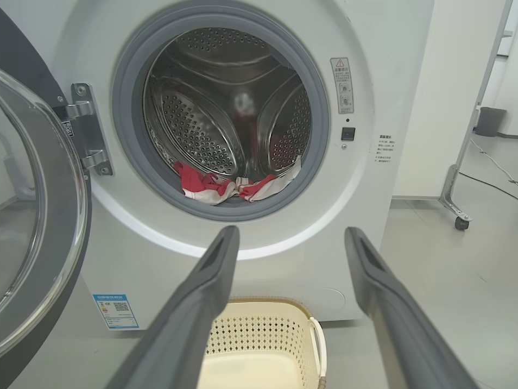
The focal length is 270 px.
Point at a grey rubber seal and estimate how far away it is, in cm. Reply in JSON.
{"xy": [191, 15], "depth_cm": 35.5}
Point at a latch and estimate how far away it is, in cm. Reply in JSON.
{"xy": [77, 114], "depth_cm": 37.6}
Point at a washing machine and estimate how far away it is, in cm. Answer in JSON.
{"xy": [314, 66], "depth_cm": 38.9}
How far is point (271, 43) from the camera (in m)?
0.37
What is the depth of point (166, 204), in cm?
48.3
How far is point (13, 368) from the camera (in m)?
0.28
